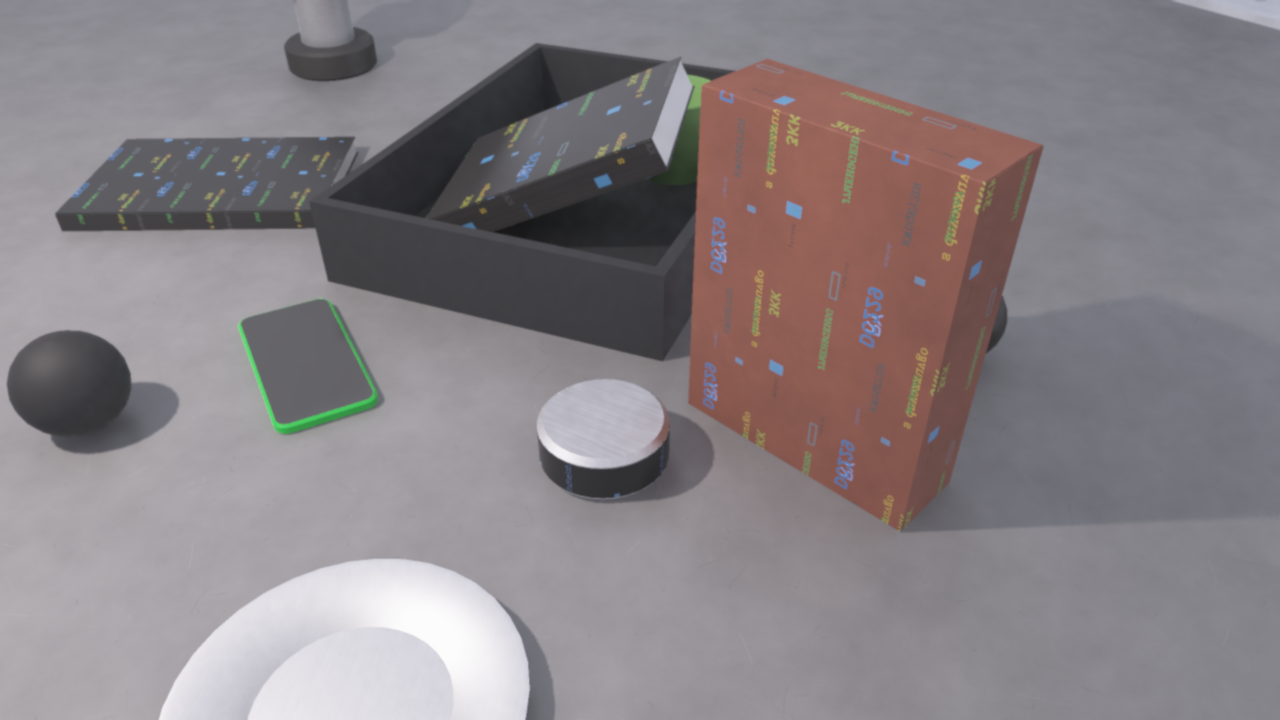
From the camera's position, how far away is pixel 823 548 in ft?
1.832

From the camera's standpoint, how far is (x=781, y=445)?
2.005ft

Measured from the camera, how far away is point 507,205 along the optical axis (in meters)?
0.784

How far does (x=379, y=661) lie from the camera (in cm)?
49.1

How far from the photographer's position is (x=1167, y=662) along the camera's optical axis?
0.496m

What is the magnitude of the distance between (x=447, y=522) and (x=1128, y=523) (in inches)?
16.36

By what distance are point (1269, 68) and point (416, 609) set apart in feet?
4.092

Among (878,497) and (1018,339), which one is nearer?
(878,497)

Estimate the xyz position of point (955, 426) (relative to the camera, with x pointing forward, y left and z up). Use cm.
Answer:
(55.7, -18.7, -3.9)

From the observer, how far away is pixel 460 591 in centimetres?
51.6

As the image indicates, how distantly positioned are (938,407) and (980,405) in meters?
0.164

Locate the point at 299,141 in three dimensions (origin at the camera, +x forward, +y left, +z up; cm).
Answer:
(96.9, 35.0, 22.5)

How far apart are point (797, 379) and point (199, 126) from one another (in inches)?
31.38

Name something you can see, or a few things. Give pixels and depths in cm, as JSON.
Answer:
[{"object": "can", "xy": [603, 439], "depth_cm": 58.2}, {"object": "book", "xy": [570, 152], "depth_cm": 77.5}]

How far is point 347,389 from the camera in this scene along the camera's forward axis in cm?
66.4

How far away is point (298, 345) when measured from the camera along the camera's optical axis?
0.705 meters

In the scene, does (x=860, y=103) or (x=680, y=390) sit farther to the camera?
(x=680, y=390)

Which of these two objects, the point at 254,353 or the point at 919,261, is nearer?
the point at 919,261
